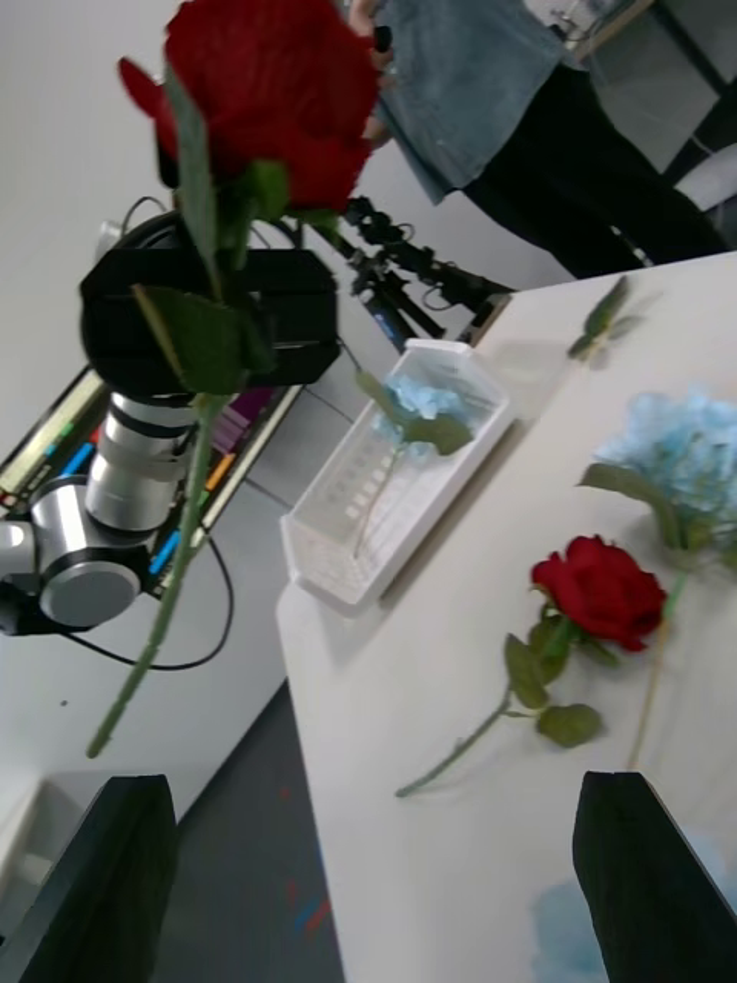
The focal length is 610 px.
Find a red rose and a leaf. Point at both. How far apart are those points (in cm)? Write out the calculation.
Red rose: at (599, 589), depth ≈ 41.0 cm
Leaf: at (575, 725), depth ≈ 43.0 cm
Difference in the image plane ≈ 10.2 cm
Depth difference = 43.0 - 41.0 = 2.0 cm
Straight-line distance = sqrt(difference in the image plane^2 + depth difference^2) = sqrt(10.2^2 + 2.0^2) = 10.4 cm
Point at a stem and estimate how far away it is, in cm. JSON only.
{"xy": [502, 708], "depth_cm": 47.9}
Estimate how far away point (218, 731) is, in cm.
284.0
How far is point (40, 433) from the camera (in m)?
1.992
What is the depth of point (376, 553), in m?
0.878
